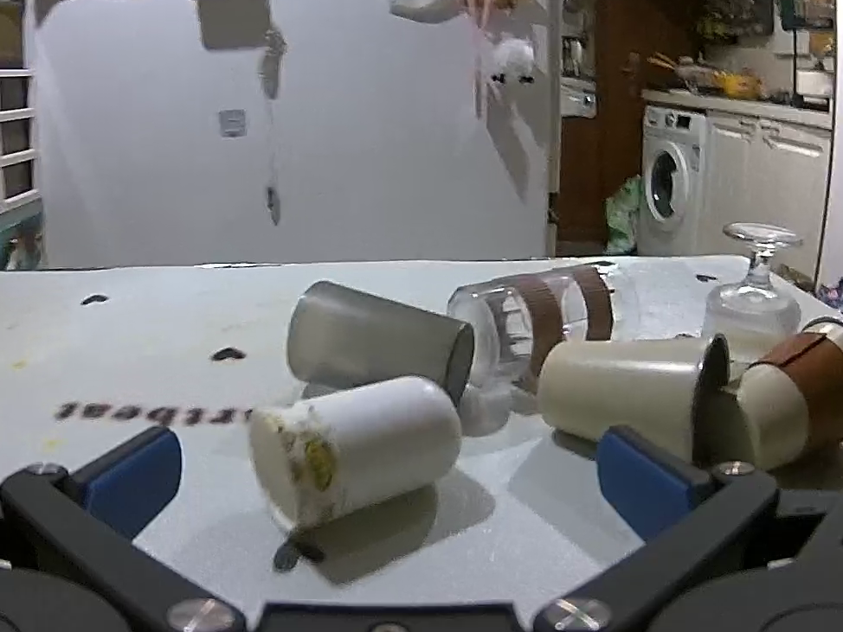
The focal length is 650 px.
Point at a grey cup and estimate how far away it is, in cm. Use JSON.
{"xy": [377, 343], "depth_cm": 41.2}
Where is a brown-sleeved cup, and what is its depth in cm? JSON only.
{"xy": [814, 395], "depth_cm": 30.0}
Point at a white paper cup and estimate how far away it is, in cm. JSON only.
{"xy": [356, 456], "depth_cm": 29.0}
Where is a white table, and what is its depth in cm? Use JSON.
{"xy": [122, 347], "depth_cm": 51.4}
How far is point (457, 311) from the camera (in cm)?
42.9
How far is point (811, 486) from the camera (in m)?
0.303
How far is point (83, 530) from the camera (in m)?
0.070
